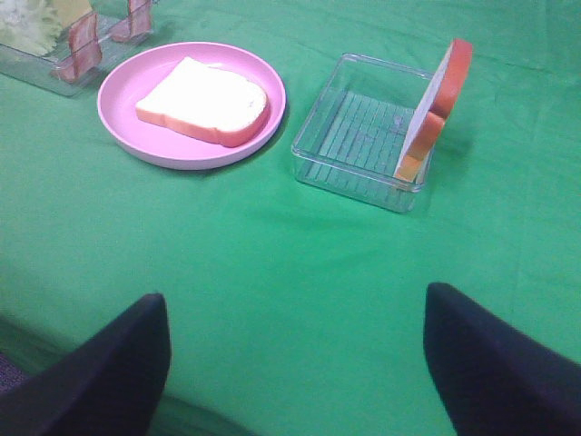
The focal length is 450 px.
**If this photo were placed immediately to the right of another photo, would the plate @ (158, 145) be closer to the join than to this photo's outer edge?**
Yes

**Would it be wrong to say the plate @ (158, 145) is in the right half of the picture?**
Yes

